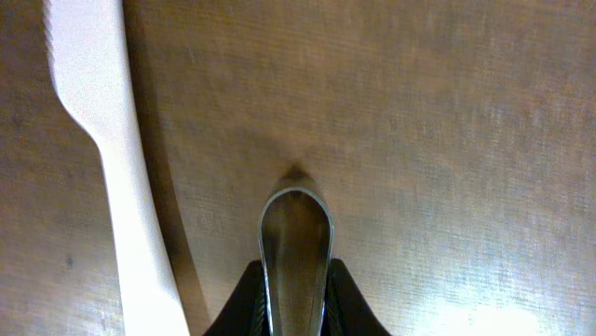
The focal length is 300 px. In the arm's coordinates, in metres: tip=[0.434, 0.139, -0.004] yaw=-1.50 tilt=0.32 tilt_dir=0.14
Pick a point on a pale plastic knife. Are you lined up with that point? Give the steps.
Pale plastic knife: pixel (88, 56)
Where the gripper would land: (297, 261)
Error right in the image ≈ -0.062 m
Error up in the image ≈ 0.067 m
Image right, in the arm's axes = (cos(yaw), sin(yaw)) = (cos(-1.50), sin(-1.50)) = (0.071, -0.997)
Image up, in the arm's axes = (-sin(yaw), cos(yaw)) = (0.997, 0.071)
Move = error right × image right + error up × image up = -0.062 × (0.071, -0.997) + 0.067 × (0.997, 0.071) = (0.062, 0.067) m
Target = tip + move = (0.434, 0.139) + (0.062, 0.067) = (0.496, 0.206) m
Distance to move = √(0.062² + 0.067²) = 0.091 m
Lined up (within 0.02 m)? 0.091 ≥ 0.02, so no
